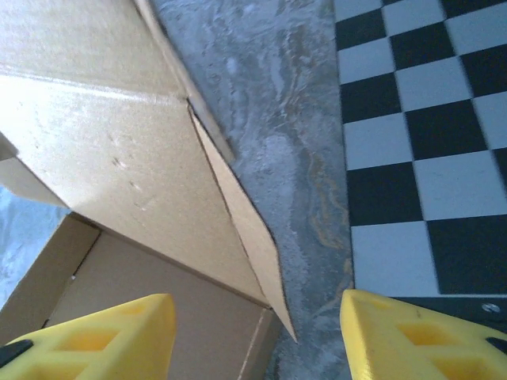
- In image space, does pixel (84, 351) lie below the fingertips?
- yes
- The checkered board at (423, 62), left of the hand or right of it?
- right
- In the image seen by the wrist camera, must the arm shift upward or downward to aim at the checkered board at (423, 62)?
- up
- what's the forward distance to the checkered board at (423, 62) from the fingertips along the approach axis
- roughly 16.9 centimeters
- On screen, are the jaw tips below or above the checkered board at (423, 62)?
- below
